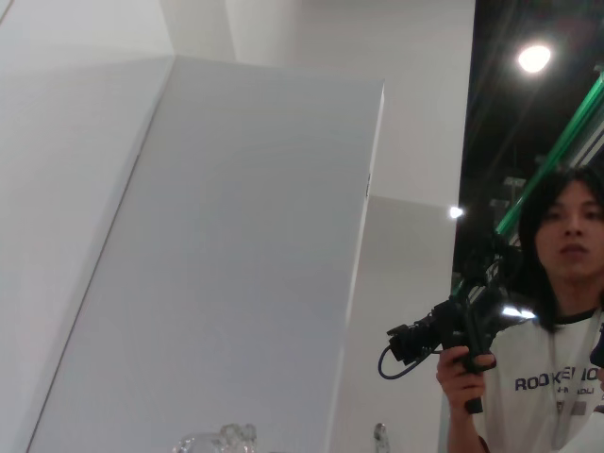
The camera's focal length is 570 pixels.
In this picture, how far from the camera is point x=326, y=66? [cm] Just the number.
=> 244.9
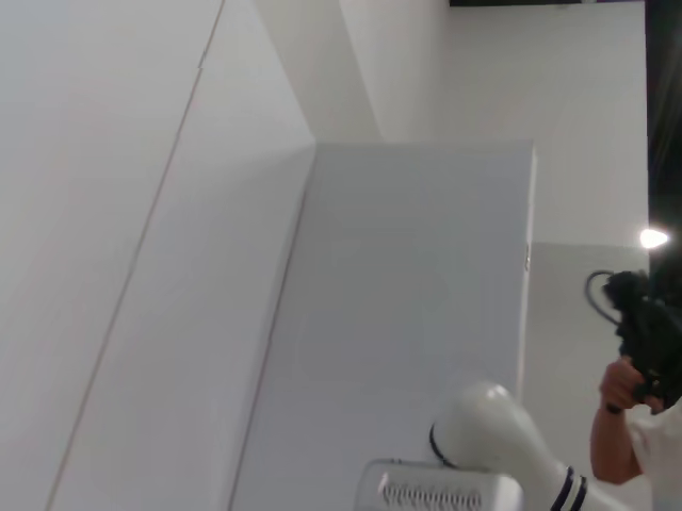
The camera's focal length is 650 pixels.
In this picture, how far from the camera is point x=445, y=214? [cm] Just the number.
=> 107.0
